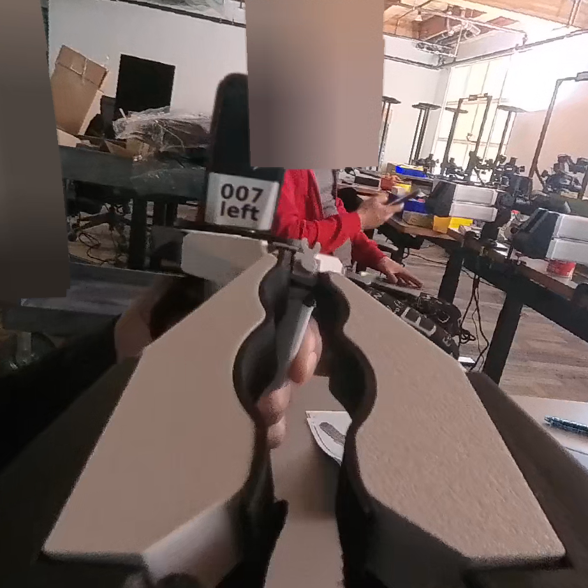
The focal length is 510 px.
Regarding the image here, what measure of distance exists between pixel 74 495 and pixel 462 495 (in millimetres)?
54

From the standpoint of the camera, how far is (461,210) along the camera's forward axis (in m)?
1.888

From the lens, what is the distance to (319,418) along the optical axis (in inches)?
23.51

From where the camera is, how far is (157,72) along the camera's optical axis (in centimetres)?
412.9

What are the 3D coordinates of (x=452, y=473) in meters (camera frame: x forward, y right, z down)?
(0.074, 0.023, 0.027)

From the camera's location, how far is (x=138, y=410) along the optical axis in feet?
0.278

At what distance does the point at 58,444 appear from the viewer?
0.079 m

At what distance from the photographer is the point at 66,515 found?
0.068m

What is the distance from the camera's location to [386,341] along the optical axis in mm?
101

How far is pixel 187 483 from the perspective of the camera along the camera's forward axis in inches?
2.84

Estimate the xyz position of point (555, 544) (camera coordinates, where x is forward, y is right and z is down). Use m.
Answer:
(0.064, 0.034, 0.033)

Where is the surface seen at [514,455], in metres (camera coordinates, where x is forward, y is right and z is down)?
(0.077, 0.034, 0.025)

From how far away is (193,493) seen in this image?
2.77 inches
